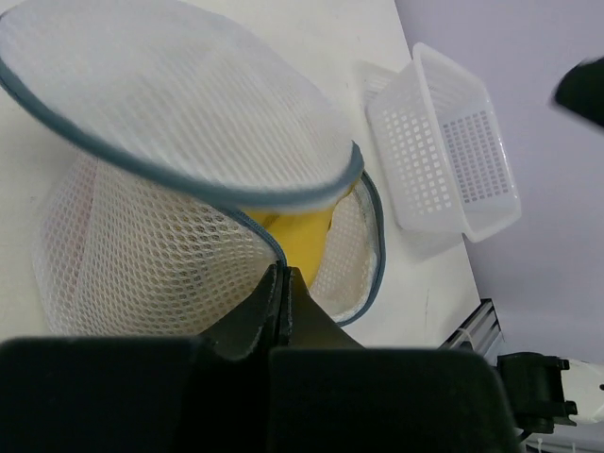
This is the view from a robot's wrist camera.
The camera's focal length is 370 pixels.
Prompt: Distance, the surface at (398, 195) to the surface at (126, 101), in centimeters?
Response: ~42.9 centimeters

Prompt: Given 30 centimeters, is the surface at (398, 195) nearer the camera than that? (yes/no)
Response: no

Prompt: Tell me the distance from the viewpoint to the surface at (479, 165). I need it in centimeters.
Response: ~70.5 centimeters

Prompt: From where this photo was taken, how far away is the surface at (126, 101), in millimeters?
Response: ~125 millimeters

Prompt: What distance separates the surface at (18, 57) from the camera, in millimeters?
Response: ~121 millimeters

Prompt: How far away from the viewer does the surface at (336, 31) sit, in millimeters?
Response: ~528 millimeters

